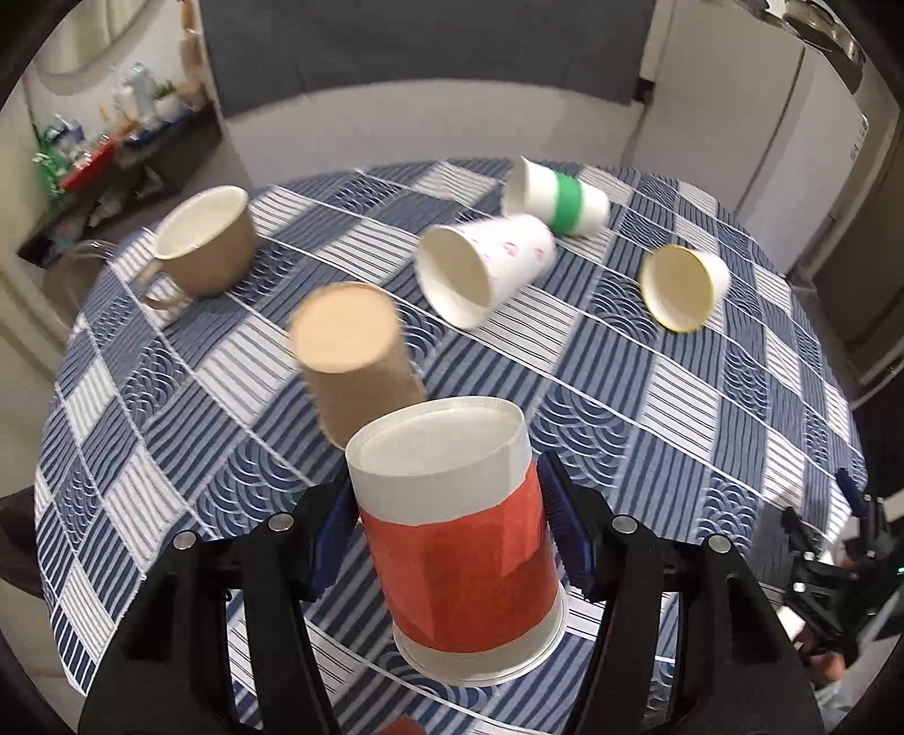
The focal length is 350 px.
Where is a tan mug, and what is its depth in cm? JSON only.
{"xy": [207, 246], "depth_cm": 21.2}
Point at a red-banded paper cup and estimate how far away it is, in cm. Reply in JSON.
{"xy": [461, 543], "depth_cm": 7.8}
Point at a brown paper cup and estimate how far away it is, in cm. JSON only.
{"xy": [353, 357], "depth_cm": 13.9}
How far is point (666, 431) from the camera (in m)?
0.22
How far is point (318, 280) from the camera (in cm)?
27.4
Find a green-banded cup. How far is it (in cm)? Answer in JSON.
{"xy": [557, 198], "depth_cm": 27.4}
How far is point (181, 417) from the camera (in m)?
0.20
